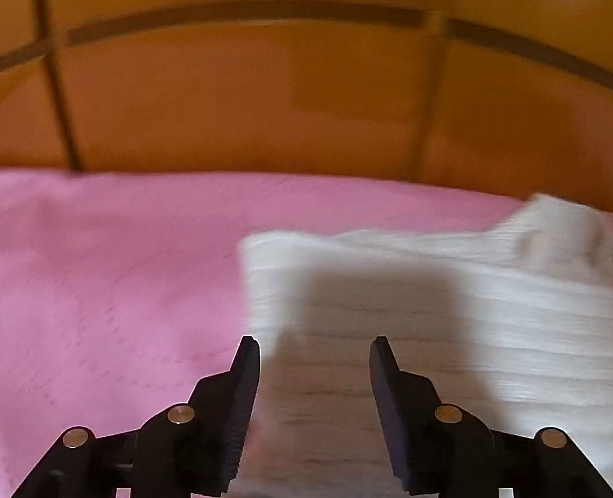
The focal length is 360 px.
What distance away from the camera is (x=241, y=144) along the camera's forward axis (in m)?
0.338

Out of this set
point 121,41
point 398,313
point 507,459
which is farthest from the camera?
point 121,41

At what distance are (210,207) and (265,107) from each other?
107mm

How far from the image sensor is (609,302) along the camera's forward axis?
201 millimetres

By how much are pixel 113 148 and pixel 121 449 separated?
358 mm

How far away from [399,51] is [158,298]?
0.273 metres

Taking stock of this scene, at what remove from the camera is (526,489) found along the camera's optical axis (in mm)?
58

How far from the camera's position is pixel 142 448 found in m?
0.067

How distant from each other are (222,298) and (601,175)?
426mm

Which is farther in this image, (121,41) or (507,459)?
(121,41)

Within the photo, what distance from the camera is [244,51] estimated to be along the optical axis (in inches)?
10.89

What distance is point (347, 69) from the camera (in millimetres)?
285

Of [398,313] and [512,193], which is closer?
[398,313]

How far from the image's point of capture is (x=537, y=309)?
203 mm

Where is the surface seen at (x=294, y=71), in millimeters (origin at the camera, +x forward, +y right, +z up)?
(288, -11, 156)

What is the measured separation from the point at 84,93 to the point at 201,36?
146 mm

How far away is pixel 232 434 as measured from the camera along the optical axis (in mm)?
81

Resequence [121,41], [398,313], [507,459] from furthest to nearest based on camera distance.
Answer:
1. [121,41]
2. [398,313]
3. [507,459]

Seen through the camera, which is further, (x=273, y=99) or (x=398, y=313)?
(x=273, y=99)

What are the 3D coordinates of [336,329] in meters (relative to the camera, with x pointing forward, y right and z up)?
(0.197, 0.017, -0.045)

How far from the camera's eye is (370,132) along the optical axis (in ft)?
1.060

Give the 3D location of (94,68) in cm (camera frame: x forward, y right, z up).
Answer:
(28.1, -21.4, 18.2)

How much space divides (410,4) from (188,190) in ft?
0.843
